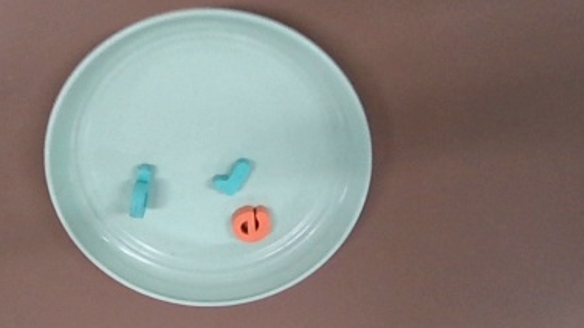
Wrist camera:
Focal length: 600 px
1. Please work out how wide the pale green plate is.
7.8 in
